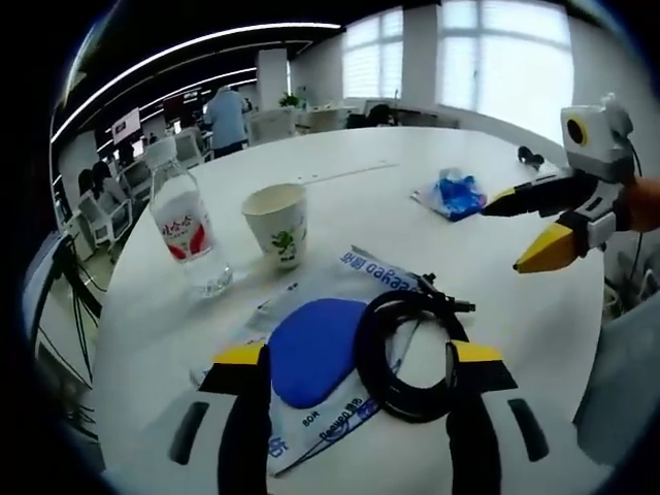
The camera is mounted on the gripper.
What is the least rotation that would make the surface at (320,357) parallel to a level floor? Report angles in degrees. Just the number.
1
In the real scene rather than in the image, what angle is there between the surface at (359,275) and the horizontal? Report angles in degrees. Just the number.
22
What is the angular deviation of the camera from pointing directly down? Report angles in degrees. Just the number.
51
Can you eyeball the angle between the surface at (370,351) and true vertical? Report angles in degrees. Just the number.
86
